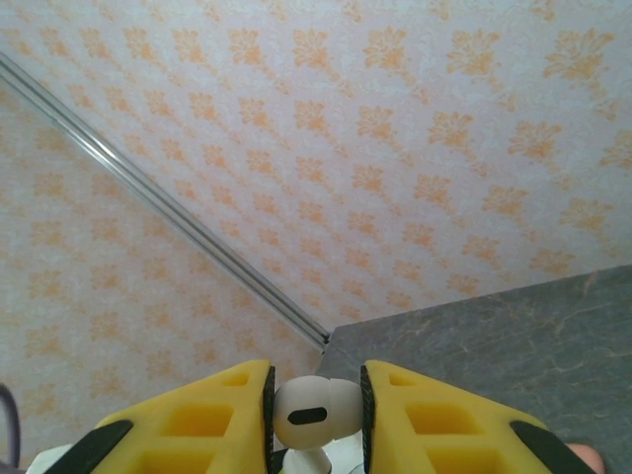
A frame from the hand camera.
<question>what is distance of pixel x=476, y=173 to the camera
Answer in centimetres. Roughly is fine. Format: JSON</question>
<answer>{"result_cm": 50}</answer>
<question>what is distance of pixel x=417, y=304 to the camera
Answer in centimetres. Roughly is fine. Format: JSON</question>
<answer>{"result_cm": 74}</answer>
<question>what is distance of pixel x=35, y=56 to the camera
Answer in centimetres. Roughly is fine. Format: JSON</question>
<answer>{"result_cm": 69}</answer>
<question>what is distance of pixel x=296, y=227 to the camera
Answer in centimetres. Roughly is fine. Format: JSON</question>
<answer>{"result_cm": 73}</answer>
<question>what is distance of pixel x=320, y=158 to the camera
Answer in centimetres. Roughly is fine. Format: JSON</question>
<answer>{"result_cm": 59}</answer>
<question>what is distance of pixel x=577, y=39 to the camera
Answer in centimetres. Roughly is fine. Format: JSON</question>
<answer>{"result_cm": 36}</answer>
